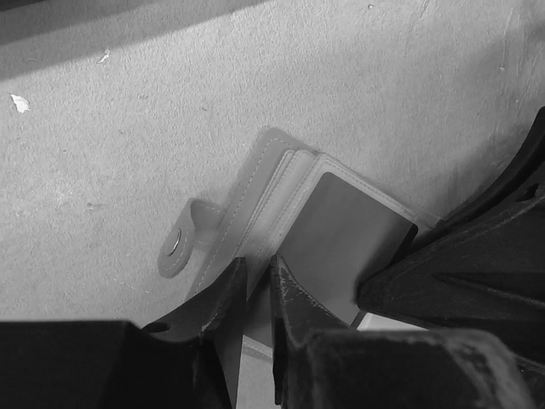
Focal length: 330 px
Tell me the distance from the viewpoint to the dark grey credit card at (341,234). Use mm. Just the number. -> 157
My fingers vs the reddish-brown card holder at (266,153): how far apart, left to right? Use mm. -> right: 4
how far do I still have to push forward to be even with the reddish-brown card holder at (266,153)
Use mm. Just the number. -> 38
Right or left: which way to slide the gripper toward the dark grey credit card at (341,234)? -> right
